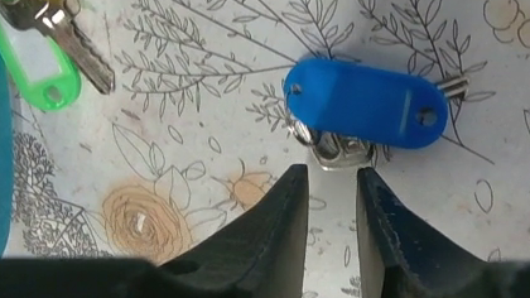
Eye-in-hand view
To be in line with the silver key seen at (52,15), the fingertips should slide ninety-five millimetres left.
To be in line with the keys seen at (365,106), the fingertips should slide ten millimetres right.
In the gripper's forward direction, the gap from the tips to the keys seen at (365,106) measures eleven millimetres.
